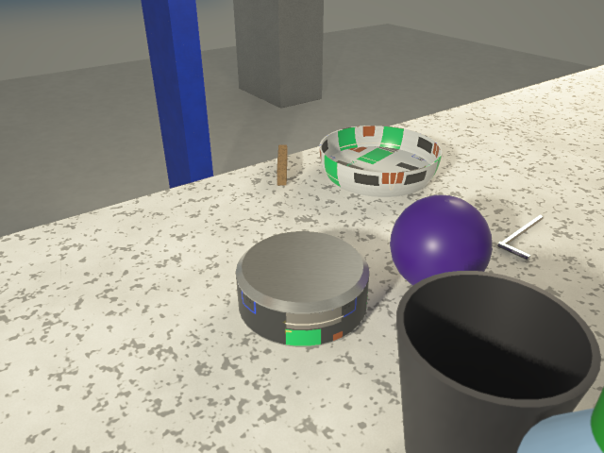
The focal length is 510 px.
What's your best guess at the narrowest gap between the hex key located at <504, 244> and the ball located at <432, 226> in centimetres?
4.9 centimeters
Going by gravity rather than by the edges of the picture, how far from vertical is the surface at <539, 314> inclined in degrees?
9°
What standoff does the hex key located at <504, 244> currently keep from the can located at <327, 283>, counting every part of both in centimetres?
12.6 centimeters
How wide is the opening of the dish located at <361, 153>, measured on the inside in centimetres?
11.6 centimeters
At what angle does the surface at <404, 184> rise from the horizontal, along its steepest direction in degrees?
75°
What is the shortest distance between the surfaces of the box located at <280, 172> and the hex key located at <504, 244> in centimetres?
20.0 centimeters
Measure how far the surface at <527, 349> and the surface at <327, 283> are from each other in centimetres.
11.5 centimeters
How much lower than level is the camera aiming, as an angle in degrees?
31°
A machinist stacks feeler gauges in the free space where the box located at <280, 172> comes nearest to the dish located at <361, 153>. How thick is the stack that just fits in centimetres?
3.3 centimeters
